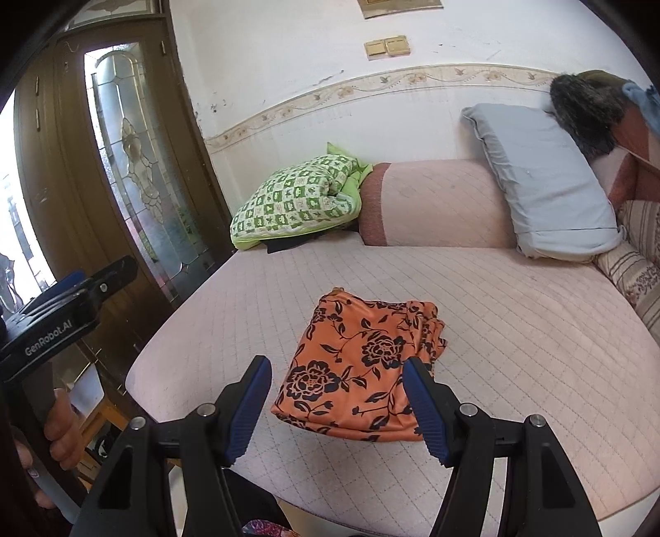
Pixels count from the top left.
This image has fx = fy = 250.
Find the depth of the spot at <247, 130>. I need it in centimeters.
102.9 cm.
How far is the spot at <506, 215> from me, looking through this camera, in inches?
About 22.4 in.
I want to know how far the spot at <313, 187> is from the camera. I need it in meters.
Its depth is about 0.698 m.
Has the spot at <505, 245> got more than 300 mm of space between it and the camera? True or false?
True.
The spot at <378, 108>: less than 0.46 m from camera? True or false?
False.
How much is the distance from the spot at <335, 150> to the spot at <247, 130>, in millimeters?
Looks like 509 mm.
